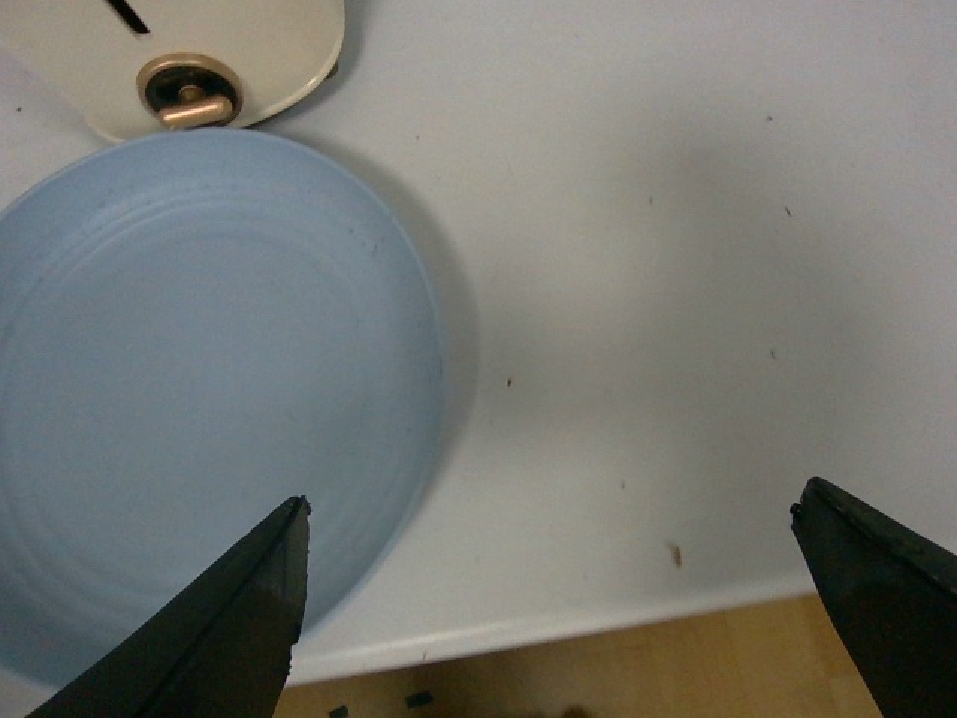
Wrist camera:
The gap from the gripper tips to the blue plate near (220,344) is around 200 mm.
